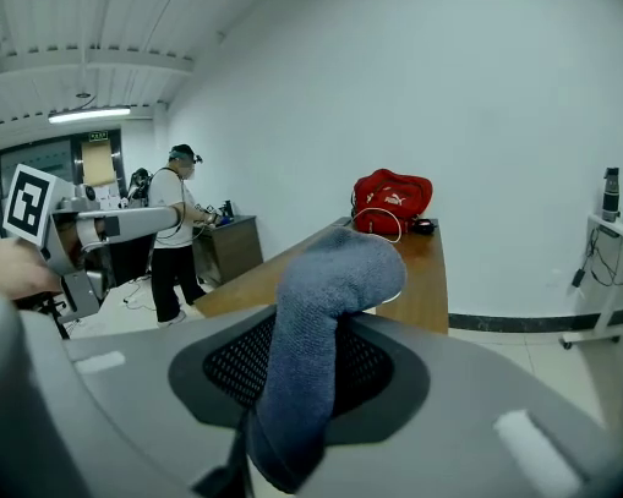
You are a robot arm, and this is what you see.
At which pixel can you see a folded grey-blue cloth, and how far away, in metres? Not visible? Then just say absent.
Answer:
(322, 328), 0.087 meters
what's the real distance the surface at (465, 226) to the surface at (250, 196)
I need it in metres.
Answer:
1.701 meters.
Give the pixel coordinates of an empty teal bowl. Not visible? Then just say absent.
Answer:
absent
